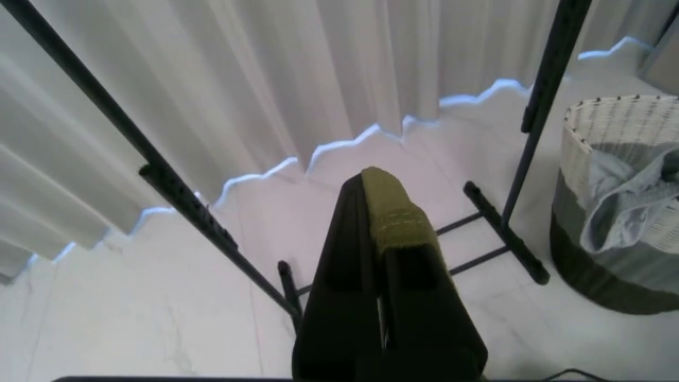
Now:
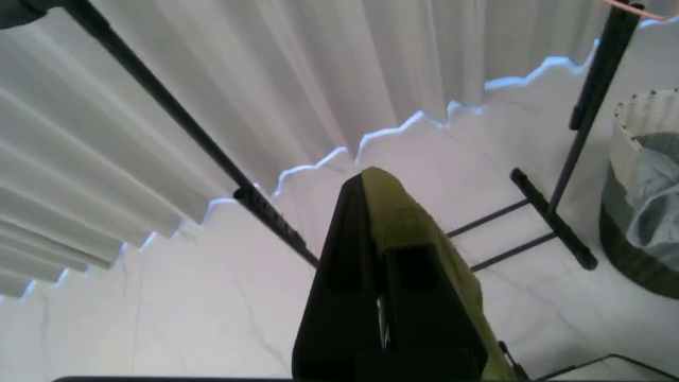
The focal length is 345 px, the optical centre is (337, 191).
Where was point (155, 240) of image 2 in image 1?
[72, 252]
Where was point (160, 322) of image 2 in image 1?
[66, 348]
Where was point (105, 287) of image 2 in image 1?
[0, 308]
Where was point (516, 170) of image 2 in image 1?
[469, 183]
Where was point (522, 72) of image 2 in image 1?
[474, 91]
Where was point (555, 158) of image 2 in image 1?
[506, 173]
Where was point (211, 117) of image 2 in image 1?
[145, 109]
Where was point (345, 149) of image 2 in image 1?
[296, 159]
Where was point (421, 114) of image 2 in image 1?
[377, 127]
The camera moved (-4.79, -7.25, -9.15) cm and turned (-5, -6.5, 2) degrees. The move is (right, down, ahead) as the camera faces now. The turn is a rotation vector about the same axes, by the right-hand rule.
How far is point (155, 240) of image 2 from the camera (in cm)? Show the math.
In image 1: (72, 252)
Lens distortion: small
With the camera's turn undone = (72, 252) rotated by (5, 6.5, -2) degrees = (134, 226)
Disparity in x = 134 - 155 = -21 px
Pixels from centre = 134 - 337 = -203 px
Depth = (focal length * move right - pixels from centre * move ahead) / disparity = (345 * (-4.79) - (-203) * (-9.15)) / (-21) = (-1652.55 - 1857.45) / (-21) = -3510 / (-21) = 167.1 cm
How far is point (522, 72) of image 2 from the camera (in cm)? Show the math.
In image 1: (474, 91)
Lens distortion: small
With the camera's turn undone = (474, 91) rotated by (5, 6.5, -2) degrees = (522, 45)
Disparity in y = 45 - 72 = -27 px
Pixels from centre = 45 - 191 = -146 px
Depth = (focal length * move down - pixels from centre * move ahead) / disparity = (345 * (-7.25) - (-146) * (-9.15)) / (-27) = (-2501.25 - 1335.9) / (-27) = -3837.15 / (-27) = 142.1 cm
